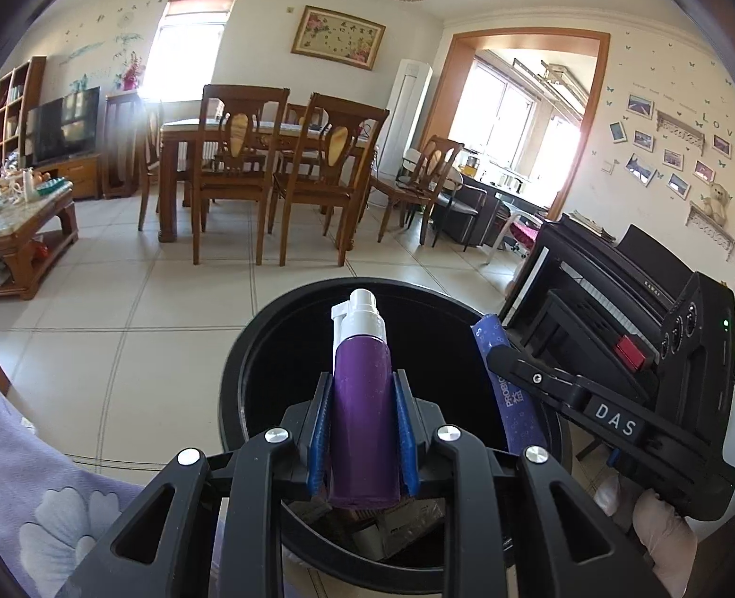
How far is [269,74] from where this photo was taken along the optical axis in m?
2.376

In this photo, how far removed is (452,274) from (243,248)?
159.2cm

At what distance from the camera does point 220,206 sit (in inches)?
88.29

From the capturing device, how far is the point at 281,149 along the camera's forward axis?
1441mm

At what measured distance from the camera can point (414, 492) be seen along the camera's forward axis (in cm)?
6.4

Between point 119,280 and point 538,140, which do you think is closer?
point 119,280

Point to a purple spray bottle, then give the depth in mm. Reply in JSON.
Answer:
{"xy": [363, 419], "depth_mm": 96}

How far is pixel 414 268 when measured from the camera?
2.174 metres

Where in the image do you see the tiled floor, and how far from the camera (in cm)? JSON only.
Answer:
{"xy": [134, 301], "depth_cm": 110.2}

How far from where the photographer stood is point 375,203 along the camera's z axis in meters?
3.209

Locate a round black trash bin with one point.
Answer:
(275, 334)

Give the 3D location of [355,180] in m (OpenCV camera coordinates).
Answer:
(-0.073, -0.721, 1.678)

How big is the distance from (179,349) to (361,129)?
1.410m

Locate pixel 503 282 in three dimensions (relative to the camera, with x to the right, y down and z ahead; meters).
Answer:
(1.280, -0.166, 2.541)

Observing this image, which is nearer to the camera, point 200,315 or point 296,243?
point 200,315

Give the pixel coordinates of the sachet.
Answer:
(518, 418)

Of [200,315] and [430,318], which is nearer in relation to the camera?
[430,318]

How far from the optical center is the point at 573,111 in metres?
2.672

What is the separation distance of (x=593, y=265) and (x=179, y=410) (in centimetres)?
181.3

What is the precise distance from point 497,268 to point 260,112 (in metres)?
2.534

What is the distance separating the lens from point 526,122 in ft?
11.719
